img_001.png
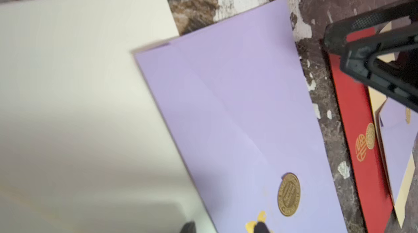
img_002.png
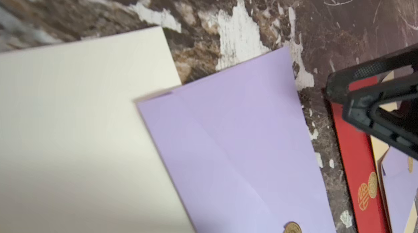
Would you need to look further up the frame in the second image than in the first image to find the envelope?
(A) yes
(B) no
(B)
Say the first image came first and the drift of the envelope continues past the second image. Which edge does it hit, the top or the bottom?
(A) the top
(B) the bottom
(B)
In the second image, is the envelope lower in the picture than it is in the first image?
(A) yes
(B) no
(A)
